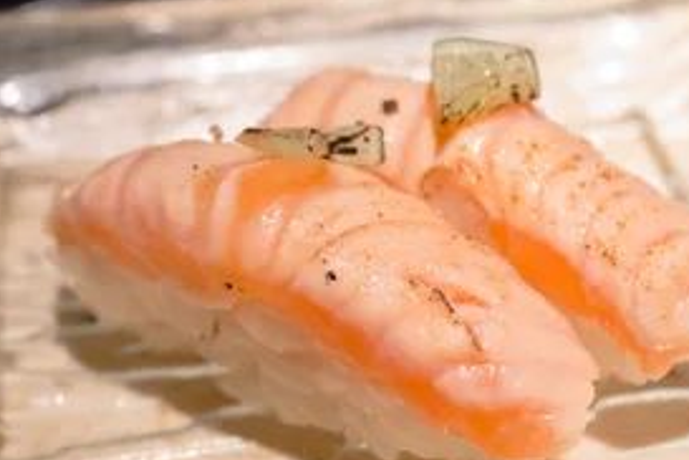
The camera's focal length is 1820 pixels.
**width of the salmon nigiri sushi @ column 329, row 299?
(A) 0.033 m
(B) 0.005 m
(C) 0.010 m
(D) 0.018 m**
A

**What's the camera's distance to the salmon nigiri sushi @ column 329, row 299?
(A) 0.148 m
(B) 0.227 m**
B

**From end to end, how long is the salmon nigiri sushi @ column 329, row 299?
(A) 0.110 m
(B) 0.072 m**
B

